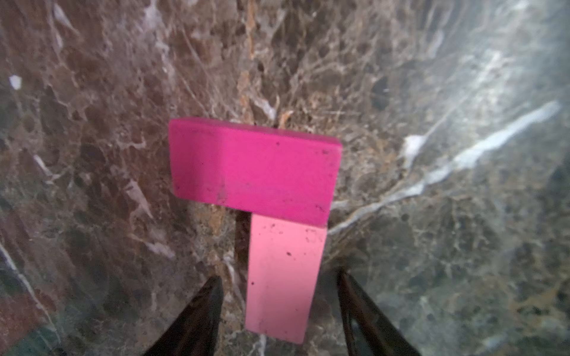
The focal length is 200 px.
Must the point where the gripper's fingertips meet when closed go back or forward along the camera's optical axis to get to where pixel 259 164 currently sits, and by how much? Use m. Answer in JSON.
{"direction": "back", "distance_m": 0.026}

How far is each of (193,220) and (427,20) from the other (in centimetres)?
11.7

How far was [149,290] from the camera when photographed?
0.122 m

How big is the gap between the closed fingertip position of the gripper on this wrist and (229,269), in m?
0.029

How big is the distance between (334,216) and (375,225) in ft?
0.057

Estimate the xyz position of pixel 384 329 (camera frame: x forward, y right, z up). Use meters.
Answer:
(0.063, 0.033, -0.046)

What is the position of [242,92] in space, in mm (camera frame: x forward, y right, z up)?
(77, -14, 29)

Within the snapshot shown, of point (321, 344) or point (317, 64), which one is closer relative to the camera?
point (317, 64)

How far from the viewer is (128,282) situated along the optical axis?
0.402 ft

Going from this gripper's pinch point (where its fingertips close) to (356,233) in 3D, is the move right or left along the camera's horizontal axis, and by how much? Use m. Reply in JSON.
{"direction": "right", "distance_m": 0.033}

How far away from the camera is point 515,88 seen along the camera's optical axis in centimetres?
6.3

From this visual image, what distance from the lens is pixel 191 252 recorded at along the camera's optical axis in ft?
0.349

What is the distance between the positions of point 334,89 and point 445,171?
0.050 metres

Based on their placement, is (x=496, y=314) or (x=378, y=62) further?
(x=496, y=314)

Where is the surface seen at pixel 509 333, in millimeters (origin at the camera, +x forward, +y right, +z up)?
(89, 103, -68)

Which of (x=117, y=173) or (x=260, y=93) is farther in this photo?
(x=117, y=173)

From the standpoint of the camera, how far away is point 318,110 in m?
0.074

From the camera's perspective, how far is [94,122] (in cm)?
9.2

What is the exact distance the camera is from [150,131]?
8.9 cm

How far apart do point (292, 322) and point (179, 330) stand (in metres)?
0.049

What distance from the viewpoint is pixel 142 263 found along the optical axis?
0.378 ft

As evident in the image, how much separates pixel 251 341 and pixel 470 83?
6.16 inches

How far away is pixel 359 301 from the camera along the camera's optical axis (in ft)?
0.245

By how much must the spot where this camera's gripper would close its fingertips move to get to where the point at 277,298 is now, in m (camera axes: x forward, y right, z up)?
(-0.008, -0.001, -0.001)

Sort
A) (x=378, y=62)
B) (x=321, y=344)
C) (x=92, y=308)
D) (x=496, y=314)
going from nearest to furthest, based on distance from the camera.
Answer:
(x=378, y=62)
(x=496, y=314)
(x=321, y=344)
(x=92, y=308)

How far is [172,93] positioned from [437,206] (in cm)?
11.4

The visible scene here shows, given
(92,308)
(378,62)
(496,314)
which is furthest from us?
(92,308)
